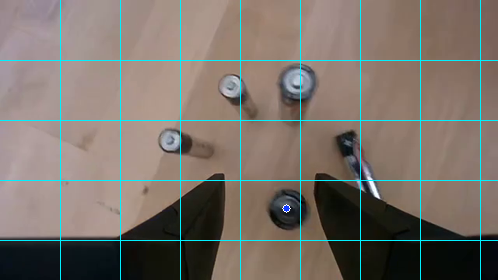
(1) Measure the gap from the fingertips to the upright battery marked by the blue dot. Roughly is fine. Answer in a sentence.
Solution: Measured from the fingertips, the upright battery marked by the blue dot is 2 centimeters away.
